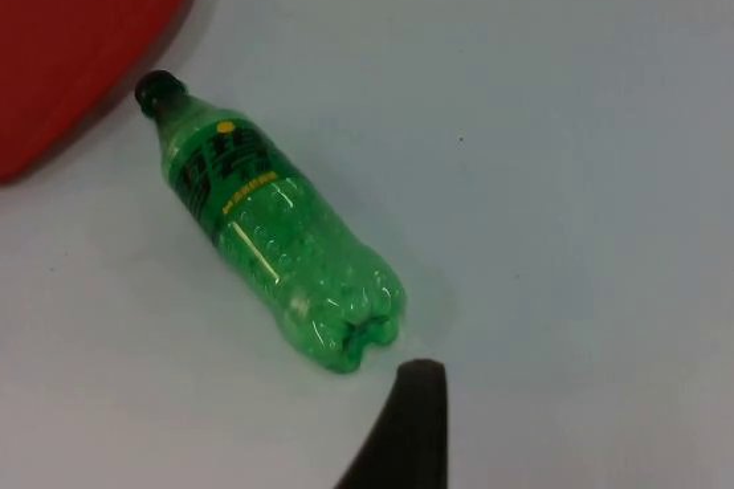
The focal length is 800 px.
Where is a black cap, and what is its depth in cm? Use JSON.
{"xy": [160, 84], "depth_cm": 52.0}
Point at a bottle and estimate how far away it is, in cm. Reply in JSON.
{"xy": [334, 297], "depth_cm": 40.7}
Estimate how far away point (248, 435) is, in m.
0.408
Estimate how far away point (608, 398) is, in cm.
41.1
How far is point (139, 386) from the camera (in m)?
0.428
